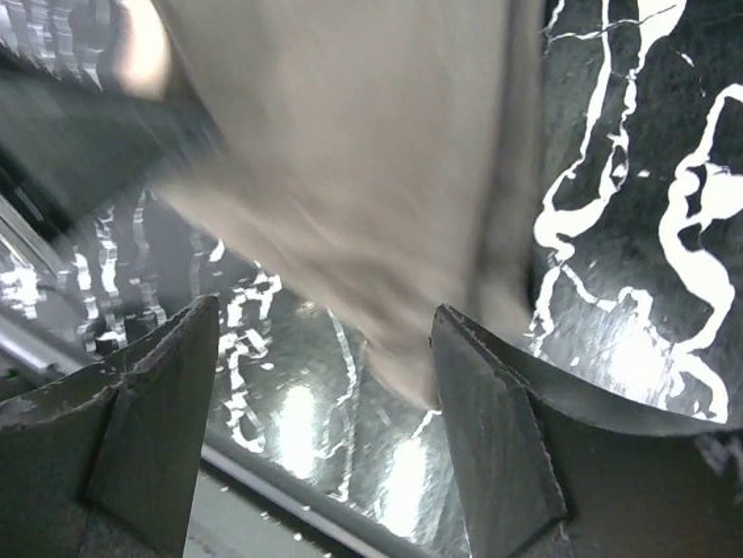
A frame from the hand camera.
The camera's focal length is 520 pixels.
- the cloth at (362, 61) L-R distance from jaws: 17 mm to the right.
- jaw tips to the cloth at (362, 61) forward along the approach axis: 119 mm.
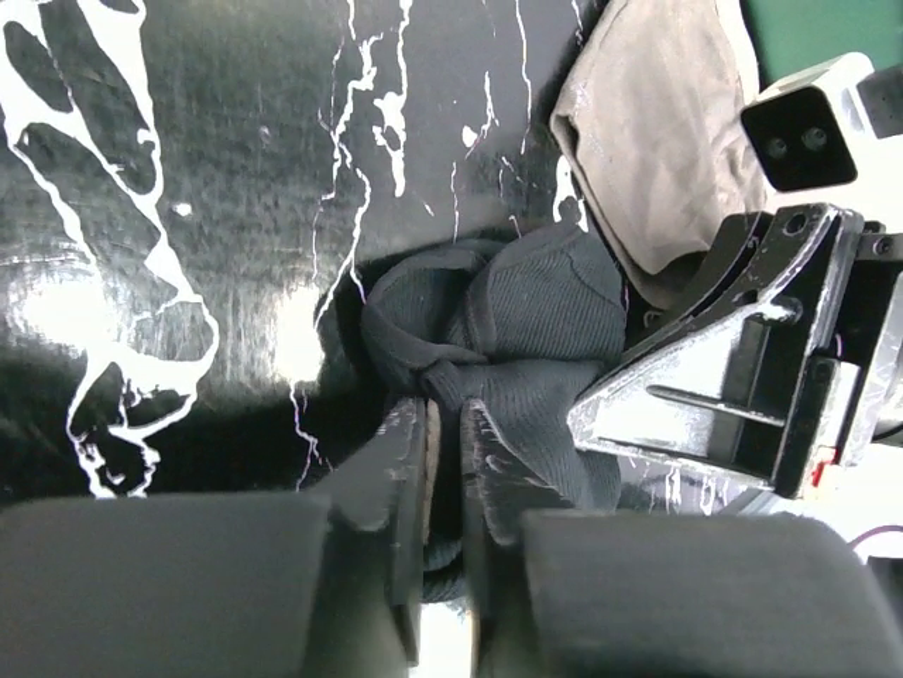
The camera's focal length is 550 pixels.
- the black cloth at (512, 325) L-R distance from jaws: 20 mm to the right.
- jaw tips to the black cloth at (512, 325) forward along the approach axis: 31 mm.
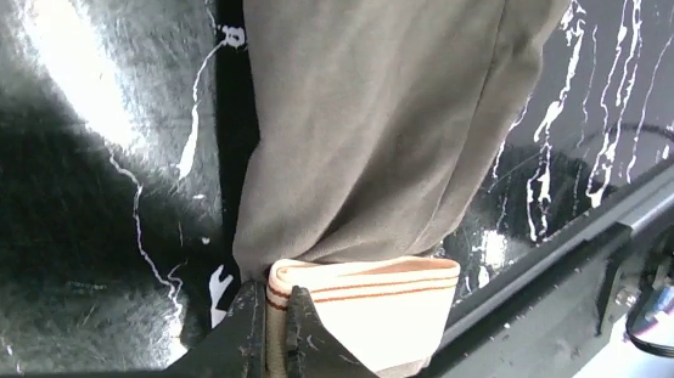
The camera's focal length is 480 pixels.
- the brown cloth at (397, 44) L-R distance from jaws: 36 mm to the right.
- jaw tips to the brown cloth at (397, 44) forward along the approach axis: 57 mm.
